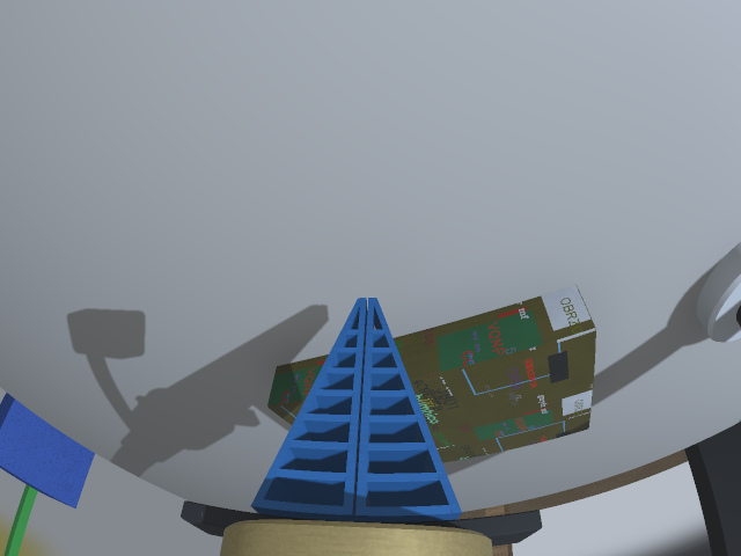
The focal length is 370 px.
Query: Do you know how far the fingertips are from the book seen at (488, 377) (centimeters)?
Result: 8 centimeters.
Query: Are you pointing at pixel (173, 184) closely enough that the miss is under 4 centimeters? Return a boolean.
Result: False
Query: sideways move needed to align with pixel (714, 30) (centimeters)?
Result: 14 centimeters right.
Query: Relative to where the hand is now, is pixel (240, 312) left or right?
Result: Left.
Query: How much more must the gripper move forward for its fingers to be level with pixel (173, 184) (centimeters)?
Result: 2 centimeters.
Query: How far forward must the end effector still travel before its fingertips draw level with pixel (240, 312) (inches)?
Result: 1 inch.
